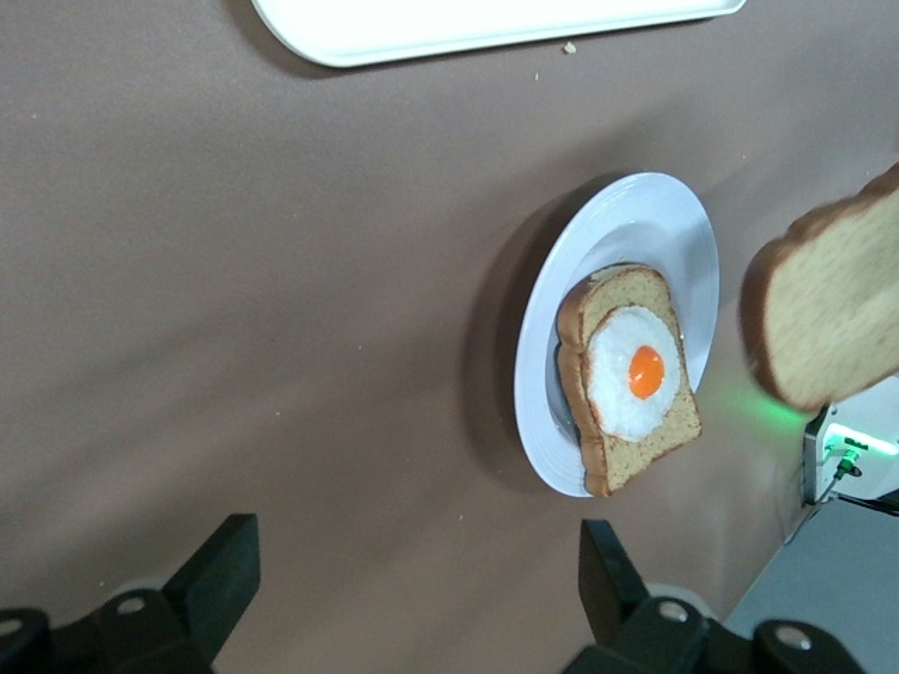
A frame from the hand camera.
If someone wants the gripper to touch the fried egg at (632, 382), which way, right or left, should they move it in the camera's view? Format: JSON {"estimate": "right"}
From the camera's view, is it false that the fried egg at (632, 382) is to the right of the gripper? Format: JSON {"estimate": "no"}
